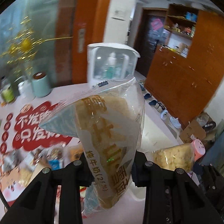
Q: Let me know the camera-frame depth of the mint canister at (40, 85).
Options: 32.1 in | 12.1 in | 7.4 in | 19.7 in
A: 19.7 in
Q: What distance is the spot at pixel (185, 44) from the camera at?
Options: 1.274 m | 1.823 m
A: 1.274 m
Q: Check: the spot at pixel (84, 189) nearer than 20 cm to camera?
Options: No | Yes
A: No
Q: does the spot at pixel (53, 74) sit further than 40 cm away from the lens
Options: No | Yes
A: Yes
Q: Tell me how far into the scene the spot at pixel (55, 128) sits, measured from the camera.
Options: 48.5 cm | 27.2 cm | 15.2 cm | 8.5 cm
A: 8.5 cm
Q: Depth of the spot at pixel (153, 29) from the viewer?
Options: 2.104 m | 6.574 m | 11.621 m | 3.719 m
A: 2.104 m
